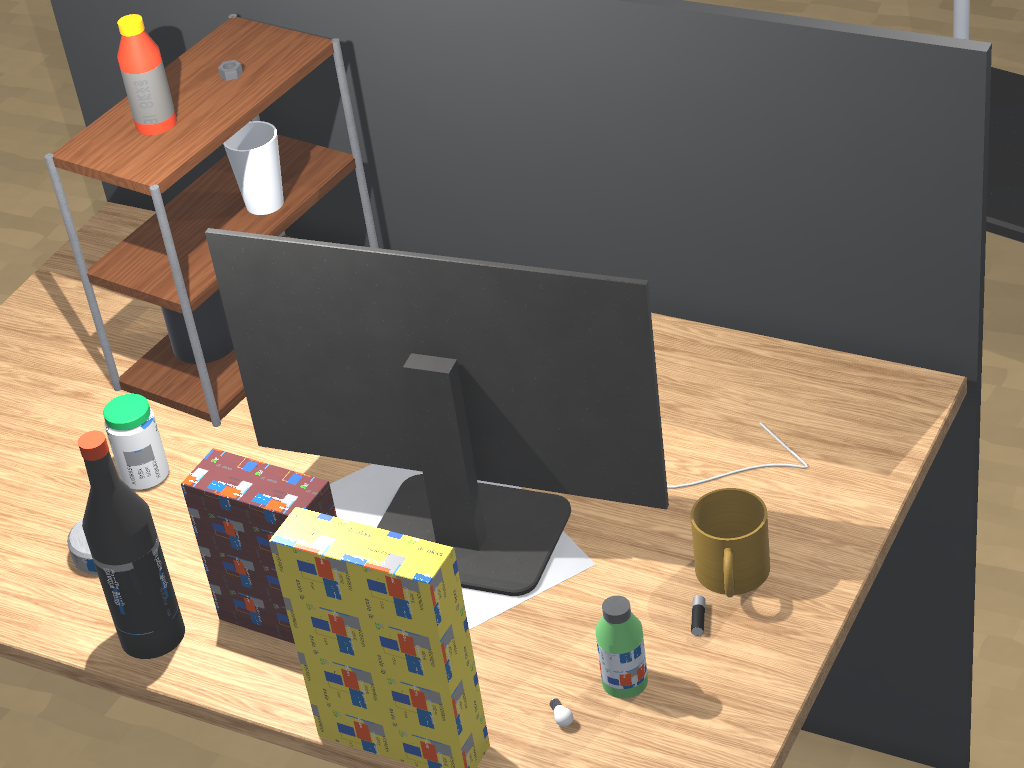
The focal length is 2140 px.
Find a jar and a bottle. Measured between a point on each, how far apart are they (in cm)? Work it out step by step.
Jar: pixel (135, 441), depth ≈ 263.0 cm
Bottle: pixel (128, 558), depth ≈ 235.5 cm
Offset in the image plane ≈ 12.8 cm
Depth offset = 263.0 − 235.5 = 27.5 cm
Straight-line distance = √(offset in the image plane² + depth offset²) = √(12.8² + 27.5²) = 30.3 cm
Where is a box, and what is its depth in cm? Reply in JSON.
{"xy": [382, 640], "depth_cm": 216.5}
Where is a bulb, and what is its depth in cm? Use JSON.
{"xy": [561, 713], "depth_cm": 229.0}
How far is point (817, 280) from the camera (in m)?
2.700
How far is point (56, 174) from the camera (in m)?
2.633
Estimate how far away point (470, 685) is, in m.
2.212
